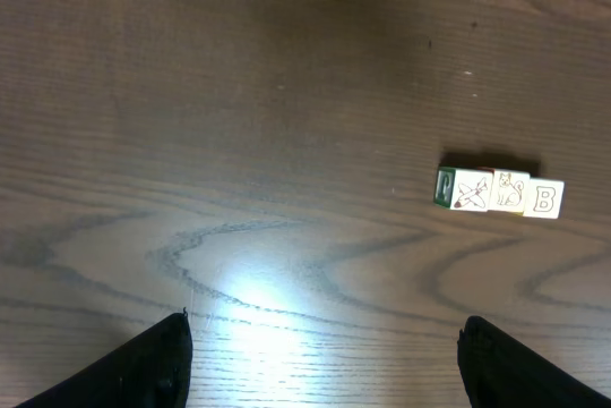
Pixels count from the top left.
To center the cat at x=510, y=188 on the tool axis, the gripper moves 14 centimetres right and 4 centimetres down.
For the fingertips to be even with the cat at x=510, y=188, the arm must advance 18 centimetres.
